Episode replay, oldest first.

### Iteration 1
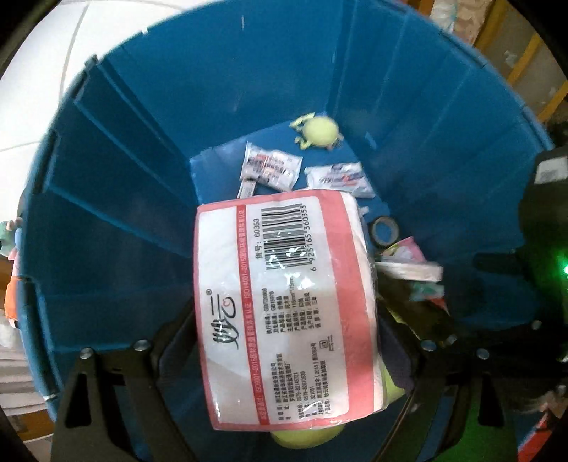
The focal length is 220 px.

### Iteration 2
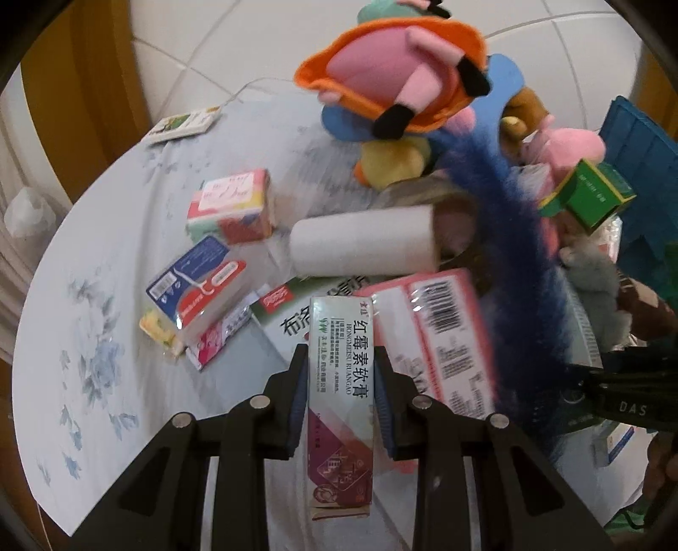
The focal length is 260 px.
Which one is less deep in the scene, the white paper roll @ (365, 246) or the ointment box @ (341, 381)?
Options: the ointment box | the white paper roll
the ointment box

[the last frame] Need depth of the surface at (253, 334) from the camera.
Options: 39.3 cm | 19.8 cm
19.8 cm

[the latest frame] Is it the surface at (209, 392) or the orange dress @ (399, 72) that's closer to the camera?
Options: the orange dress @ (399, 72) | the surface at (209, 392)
the orange dress @ (399, 72)

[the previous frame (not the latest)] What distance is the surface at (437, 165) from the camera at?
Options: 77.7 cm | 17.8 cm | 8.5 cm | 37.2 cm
17.8 cm

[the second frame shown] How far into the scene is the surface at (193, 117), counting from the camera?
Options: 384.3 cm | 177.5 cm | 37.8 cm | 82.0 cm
37.8 cm

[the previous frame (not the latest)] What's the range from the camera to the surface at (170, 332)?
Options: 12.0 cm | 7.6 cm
7.6 cm

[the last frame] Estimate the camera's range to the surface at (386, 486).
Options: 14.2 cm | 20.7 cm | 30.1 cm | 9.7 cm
14.2 cm

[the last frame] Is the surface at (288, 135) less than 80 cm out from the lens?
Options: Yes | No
Yes

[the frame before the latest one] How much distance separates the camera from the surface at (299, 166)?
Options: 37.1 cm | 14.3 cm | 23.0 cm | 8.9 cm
37.1 cm

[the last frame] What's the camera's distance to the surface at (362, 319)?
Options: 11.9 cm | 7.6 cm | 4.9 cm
11.9 cm

